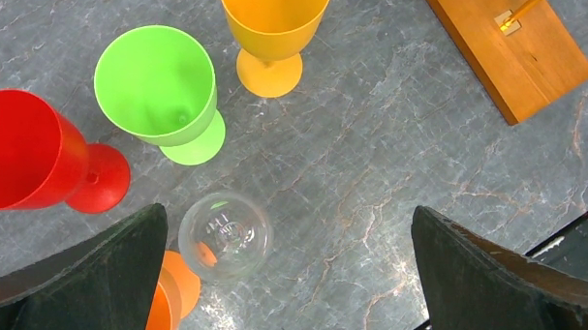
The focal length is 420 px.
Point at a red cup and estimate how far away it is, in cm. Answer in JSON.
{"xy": [16, 163], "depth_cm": 34.7}
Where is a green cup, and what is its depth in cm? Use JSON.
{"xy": [157, 93], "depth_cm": 37.8}
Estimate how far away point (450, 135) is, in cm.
48.2
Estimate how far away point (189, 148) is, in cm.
44.9
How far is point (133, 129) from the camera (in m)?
0.33
